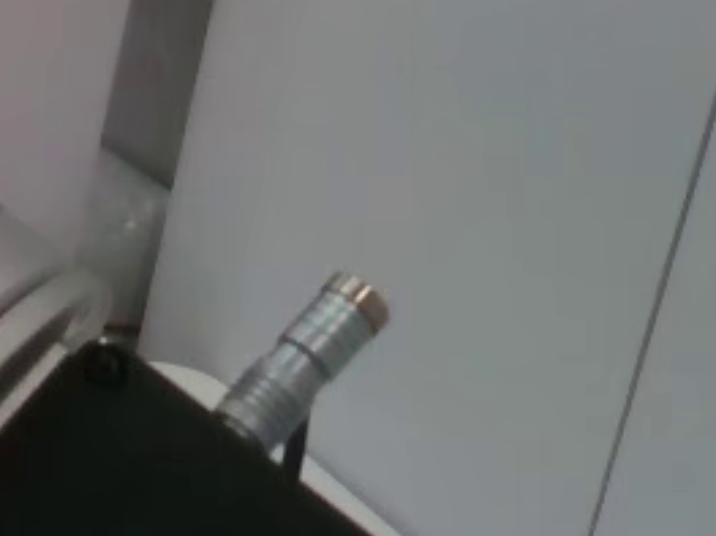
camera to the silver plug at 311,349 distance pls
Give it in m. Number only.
0.181
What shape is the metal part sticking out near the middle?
A stepped cylinder
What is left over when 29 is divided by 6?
The remainder is 5.
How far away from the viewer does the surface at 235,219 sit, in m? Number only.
0.827
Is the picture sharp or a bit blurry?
It is somewhat soft and blurry.
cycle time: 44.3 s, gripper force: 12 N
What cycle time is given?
44.3 s
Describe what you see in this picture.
A ridged, silver metal cylinder with a copper-coloured tip sticks up at an angle from the edge of a dark object, in front of plain grey panels.
